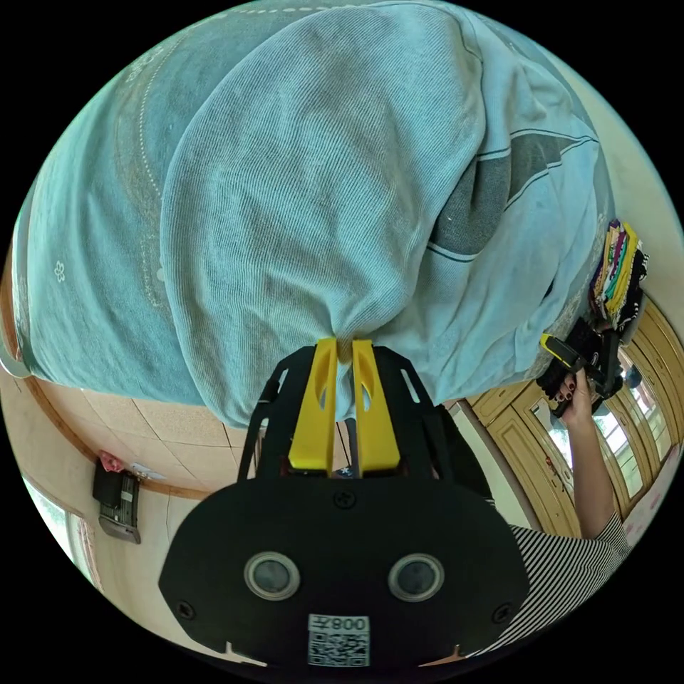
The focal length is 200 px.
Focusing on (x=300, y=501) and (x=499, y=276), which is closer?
(x=300, y=501)

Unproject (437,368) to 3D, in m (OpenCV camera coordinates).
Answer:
(0.139, 0.031, 0.289)

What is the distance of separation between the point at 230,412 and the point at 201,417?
3.918 feet

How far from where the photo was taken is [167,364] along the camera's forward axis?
165mm

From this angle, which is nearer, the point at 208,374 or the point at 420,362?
the point at 208,374

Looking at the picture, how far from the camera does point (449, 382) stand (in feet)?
1.057

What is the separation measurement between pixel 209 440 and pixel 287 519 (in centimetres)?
169.9

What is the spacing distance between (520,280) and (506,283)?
3.6cm

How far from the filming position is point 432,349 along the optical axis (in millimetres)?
259

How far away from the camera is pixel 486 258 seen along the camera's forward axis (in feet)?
0.646

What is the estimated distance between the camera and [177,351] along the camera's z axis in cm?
16.1

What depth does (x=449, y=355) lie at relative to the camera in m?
0.280

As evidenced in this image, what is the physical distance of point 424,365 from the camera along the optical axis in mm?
272

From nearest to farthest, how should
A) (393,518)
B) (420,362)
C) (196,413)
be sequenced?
(393,518) < (420,362) < (196,413)

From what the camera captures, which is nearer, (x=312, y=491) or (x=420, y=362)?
(x=312, y=491)

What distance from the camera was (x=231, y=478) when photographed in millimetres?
1845

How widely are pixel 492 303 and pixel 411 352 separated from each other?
0.151 meters

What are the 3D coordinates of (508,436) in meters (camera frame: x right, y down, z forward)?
(1.541, 0.835, 1.422)

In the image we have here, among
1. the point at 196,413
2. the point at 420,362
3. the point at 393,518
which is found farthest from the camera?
the point at 196,413

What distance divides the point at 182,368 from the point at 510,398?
215.8 cm

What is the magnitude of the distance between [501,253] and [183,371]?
0.411m

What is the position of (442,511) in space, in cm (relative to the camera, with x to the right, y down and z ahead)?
(2.8, 4.8, 4.3)

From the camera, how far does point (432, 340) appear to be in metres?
0.248
